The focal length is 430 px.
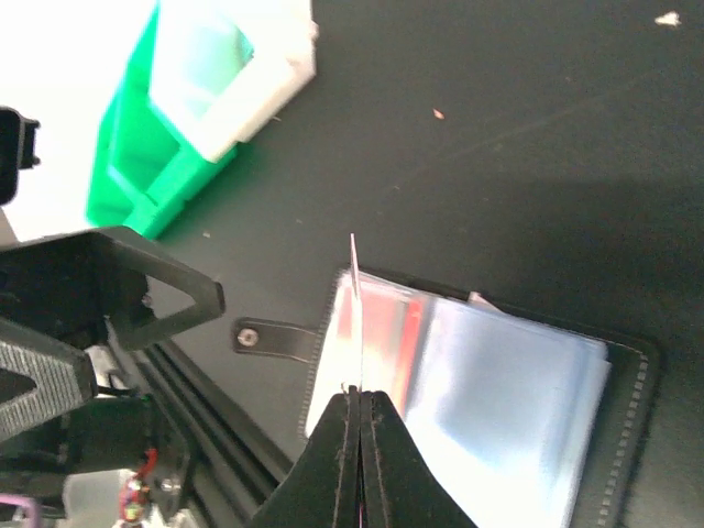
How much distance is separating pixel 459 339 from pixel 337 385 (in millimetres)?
75

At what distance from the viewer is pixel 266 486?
26.8 cm

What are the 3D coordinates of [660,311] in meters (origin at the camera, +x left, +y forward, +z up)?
(-0.094, 0.128, -0.014)

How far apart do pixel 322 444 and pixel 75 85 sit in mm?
687

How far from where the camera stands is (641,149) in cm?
14.0

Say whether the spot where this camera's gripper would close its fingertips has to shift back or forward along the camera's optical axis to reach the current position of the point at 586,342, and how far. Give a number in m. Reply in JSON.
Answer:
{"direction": "forward", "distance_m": 0.042}

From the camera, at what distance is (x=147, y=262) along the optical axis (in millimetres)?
210

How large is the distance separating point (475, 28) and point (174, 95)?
0.791 feet

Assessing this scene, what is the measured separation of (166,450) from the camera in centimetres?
36.2

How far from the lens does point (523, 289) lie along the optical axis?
16.3cm

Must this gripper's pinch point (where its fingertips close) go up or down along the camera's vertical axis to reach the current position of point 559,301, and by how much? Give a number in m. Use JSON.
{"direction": "up", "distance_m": 0.020}

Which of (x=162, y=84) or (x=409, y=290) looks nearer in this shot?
(x=409, y=290)

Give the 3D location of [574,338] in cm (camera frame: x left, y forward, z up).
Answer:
(-7.4, 14.0, -2.4)

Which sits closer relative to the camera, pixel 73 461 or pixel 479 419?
pixel 479 419

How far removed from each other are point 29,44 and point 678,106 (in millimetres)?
702

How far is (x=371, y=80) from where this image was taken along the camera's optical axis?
0.26 metres

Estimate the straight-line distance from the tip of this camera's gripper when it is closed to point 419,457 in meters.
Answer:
0.03

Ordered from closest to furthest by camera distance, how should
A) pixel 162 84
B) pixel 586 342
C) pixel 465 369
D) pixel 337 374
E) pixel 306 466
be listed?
pixel 306 466 < pixel 586 342 < pixel 465 369 < pixel 337 374 < pixel 162 84

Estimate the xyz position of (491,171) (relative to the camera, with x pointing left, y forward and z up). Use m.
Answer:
(-0.061, 0.183, 0.040)

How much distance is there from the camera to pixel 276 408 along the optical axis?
0.897 ft

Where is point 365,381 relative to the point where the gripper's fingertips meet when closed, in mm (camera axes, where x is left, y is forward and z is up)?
(-6, 106, -21)

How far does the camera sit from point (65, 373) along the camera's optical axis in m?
0.13

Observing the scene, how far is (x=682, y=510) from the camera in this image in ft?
0.38

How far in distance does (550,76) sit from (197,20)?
0.34 meters

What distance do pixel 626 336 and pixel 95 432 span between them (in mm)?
386

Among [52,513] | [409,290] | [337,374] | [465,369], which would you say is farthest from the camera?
[52,513]

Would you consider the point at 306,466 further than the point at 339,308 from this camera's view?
No
